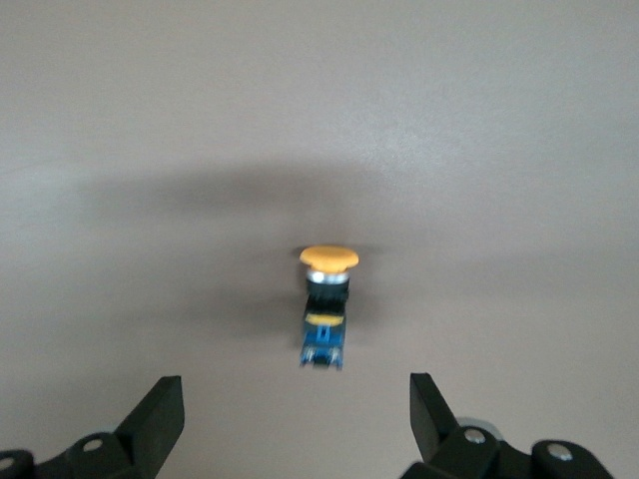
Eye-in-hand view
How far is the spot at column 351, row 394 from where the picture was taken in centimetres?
approximately 30.7 cm
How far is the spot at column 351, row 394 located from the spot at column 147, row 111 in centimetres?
approximately 26.1 cm
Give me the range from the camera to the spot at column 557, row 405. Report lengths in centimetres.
approximately 30.6 cm
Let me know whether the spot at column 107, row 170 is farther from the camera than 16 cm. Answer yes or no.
yes
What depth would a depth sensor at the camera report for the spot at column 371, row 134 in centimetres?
approximately 26.7 cm
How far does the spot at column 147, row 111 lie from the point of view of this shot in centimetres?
approximately 26.7 cm
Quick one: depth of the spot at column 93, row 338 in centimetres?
approximately 30.2 cm
